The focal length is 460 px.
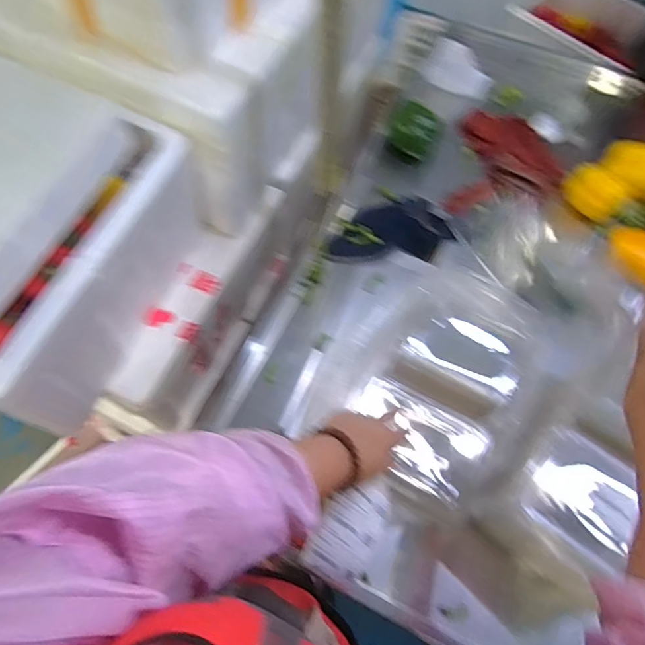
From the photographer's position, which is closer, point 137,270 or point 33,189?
point 33,189

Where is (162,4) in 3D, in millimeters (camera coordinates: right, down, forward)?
(-214, -423, 624)

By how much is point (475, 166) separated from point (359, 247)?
0.286m

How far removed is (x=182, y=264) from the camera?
32.99 inches

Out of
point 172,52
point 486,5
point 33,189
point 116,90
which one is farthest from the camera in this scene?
point 486,5

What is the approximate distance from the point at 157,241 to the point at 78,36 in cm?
32.8

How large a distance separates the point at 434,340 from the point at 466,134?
1.388ft

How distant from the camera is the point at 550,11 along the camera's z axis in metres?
1.723

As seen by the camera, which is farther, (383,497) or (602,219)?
(602,219)

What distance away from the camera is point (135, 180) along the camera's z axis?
2.022 feet

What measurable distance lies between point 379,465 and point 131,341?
470mm

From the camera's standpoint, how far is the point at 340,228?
2.422ft

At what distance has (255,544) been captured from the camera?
1.128 ft

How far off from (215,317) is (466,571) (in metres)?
0.670

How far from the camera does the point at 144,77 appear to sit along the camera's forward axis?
726 millimetres

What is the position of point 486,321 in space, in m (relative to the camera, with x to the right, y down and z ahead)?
(0.233, 0.000, 0.664)

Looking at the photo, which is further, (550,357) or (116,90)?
(116,90)

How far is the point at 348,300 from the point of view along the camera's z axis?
0.736m

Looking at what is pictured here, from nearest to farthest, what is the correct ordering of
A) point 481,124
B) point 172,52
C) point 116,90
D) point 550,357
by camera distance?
point 550,357, point 172,52, point 116,90, point 481,124

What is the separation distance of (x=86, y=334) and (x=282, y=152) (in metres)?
0.562

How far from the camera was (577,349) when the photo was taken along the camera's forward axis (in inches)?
23.01

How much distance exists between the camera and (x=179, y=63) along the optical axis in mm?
687

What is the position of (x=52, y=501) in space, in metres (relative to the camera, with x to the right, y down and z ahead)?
(-0.140, 0.093, 0.227)
